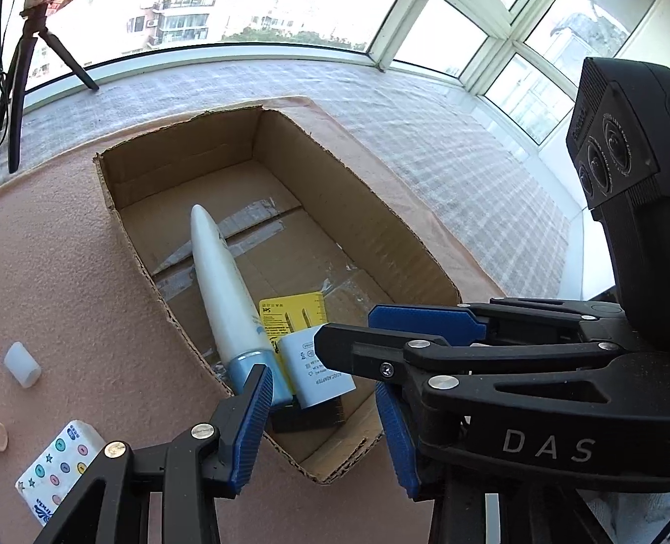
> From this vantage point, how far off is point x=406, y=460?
2.6 in
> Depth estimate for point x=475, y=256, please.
14.7 in
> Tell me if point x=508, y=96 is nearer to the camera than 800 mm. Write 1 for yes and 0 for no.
0
